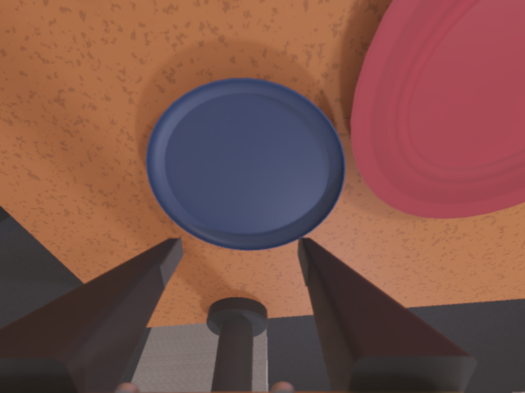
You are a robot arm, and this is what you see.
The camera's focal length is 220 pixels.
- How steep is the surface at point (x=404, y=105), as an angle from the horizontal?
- 20°
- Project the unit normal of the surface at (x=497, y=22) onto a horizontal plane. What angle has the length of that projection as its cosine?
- 90°
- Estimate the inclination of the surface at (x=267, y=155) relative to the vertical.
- 90°
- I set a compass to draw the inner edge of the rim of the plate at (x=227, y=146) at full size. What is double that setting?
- 16.0cm
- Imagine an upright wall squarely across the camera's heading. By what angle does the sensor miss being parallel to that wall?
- 54°
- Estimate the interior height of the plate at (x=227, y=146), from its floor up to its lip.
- 1.1cm
